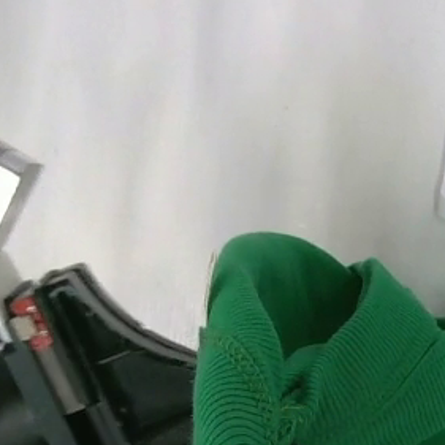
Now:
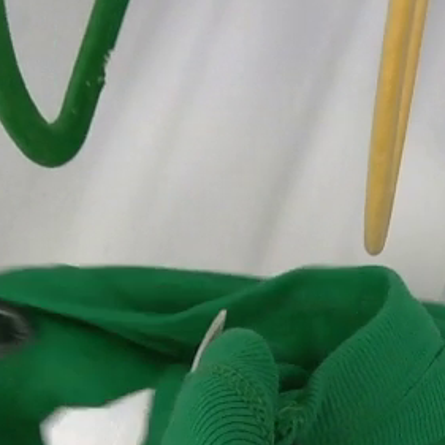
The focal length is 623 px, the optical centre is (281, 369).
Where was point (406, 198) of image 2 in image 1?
out of view
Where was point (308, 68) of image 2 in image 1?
out of view
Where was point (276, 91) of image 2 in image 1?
out of view
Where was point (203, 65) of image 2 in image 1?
out of view
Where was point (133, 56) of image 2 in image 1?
out of view
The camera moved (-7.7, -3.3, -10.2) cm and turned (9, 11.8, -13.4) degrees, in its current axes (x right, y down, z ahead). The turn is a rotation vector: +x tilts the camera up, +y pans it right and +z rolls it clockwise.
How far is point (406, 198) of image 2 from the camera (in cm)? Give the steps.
Match in image 1: out of view, so can't triangulate
Depth ≈ 52.8 cm
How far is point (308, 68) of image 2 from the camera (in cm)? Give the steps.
Match in image 1: out of view, so can't triangulate
Depth ≈ 56.2 cm
